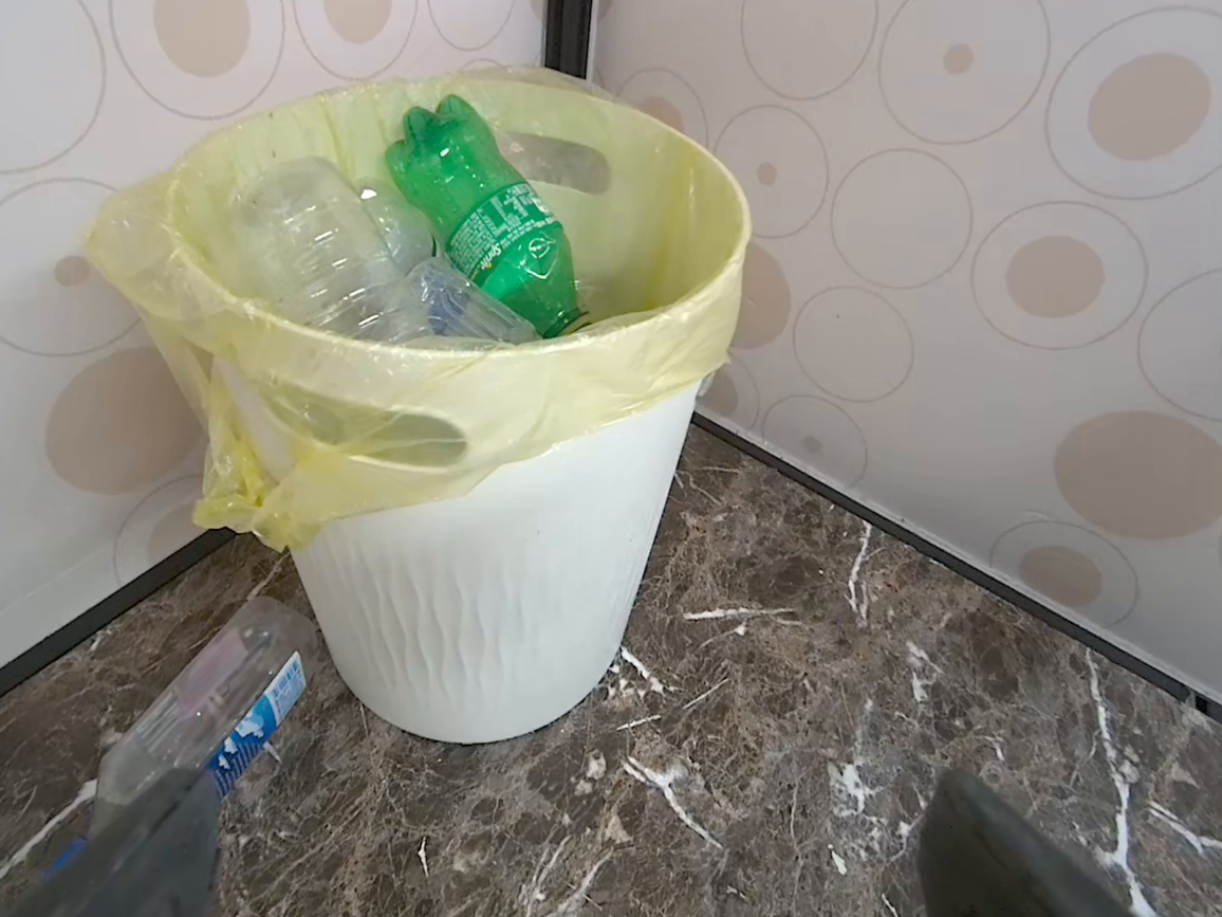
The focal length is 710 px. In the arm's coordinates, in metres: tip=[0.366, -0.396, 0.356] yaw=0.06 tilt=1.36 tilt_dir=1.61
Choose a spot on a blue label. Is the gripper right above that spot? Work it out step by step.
Blue label: at (256, 731)
Going straight down, the gripper lands: below the image
Gap right in the image ≈ -0.158 m
Gap up in the image ≈ 0.173 m
Image right, in the arm's axes = (cos(yaw), sin(yaw)) = (cos(0.06), sin(0.06)) = (0.998, 0.060)
Image up, in the arm's axes = (-sin(yaw), cos(yaw)) = (-0.060, 0.998)
Move = gap right × image right + gap up × image up = -0.158 × (0.998, 0.060) + 0.173 × (-0.060, 0.998) = (-0.168, 0.163) m
Goal = tip + move = (0.366, -0.396) + (-0.168, 0.163) = (0.198, -0.233) m
Length of the move = √((-0.168)² + 0.163²) = 0.234 m
Lined up (within 0.02 m)? 0.234 ≥ 0.02, so no
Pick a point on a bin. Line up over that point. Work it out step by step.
Bin: at (485, 607)
Going straight down, the gripper lands: below the image
Gap right in the image ≈ -0.025 m
Gap up in the image ≈ 0.168 m
Image right, in the arm's axes = (cos(yaw), sin(yaw)) = (cos(0.06), sin(0.06)) = (0.998, 0.060)
Image up, in the arm's axes = (-sin(yaw), cos(yaw)) = (-0.060, 0.998)
Move = gap right × image right + gap up × image up = -0.025 × (0.998, 0.060) + 0.168 × (-0.060, 0.998) = (-0.035, 0.166) m
Goal = tip + move = (0.366, -0.396) + (-0.035, 0.166) = (0.331, -0.230) m
Length of the move = √((-0.035)² + 0.166²) = 0.170 m
Lined up before the move (within 0.02 m)? 0.170 ≥ 0.02, so no
